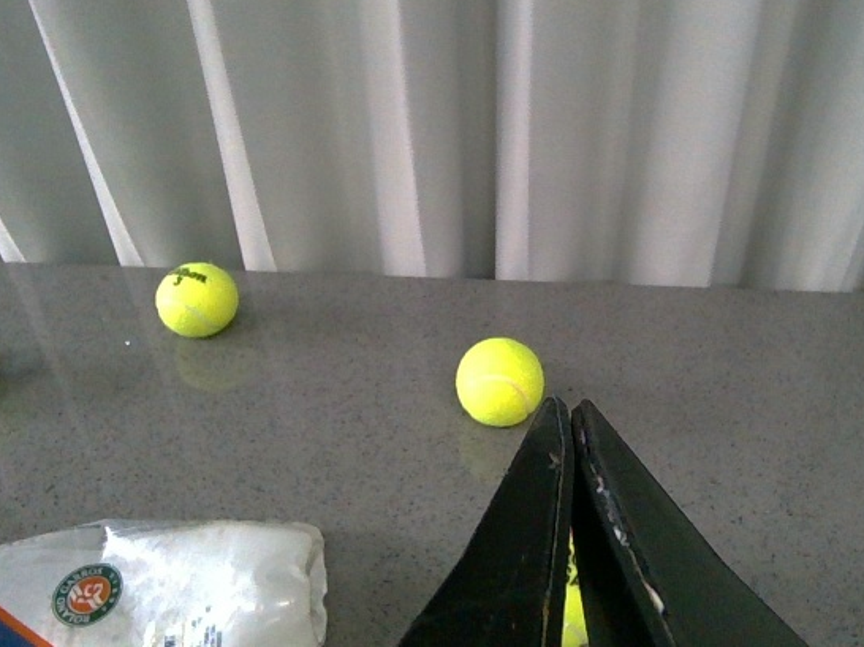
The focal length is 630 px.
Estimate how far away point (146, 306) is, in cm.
65.8
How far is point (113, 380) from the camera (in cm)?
55.3
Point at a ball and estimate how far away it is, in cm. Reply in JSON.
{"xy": [499, 377], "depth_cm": 46.8}
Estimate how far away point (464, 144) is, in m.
0.65
